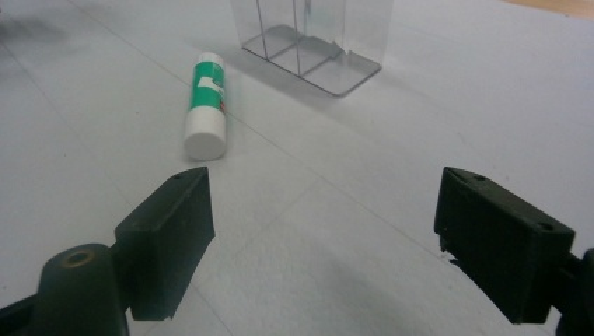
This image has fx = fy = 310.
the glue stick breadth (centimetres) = 2.1
